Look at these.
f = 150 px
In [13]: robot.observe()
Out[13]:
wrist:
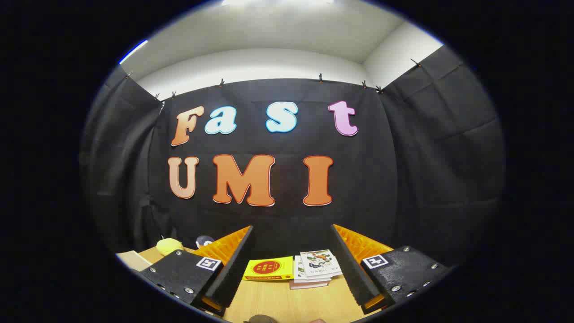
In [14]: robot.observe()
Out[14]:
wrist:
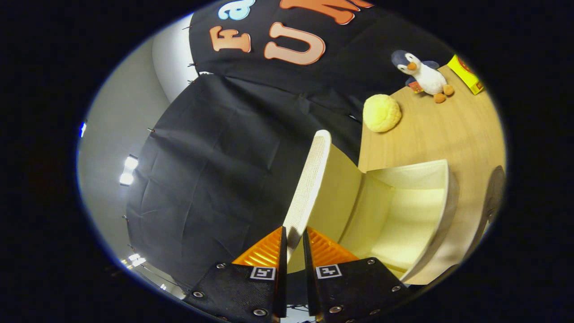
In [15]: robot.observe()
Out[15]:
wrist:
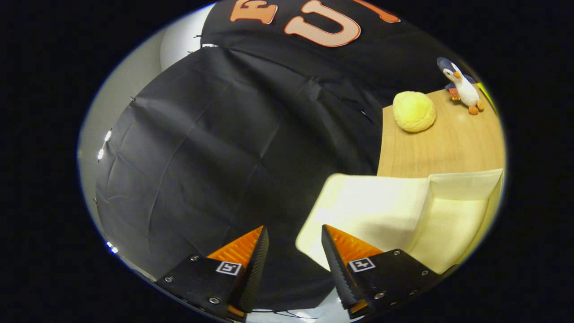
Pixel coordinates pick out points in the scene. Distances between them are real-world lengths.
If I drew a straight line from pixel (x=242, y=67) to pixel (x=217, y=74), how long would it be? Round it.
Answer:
About 15 cm, straight-line.
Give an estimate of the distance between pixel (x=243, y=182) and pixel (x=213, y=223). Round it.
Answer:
Just about 24 cm.
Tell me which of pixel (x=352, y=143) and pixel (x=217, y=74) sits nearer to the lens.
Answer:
Pixel (x=217, y=74) is in front.
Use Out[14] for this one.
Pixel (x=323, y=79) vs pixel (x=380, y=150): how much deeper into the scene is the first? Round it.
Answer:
20 cm behind.
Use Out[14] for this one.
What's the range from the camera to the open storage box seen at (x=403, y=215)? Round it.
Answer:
It's 28 cm away.
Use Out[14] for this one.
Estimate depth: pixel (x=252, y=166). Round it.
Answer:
It's about 78 cm away.
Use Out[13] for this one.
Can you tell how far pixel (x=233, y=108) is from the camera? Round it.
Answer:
It's about 83 cm away.
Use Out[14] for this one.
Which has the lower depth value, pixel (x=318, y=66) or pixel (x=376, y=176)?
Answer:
Pretty sure it's pixel (x=376, y=176).
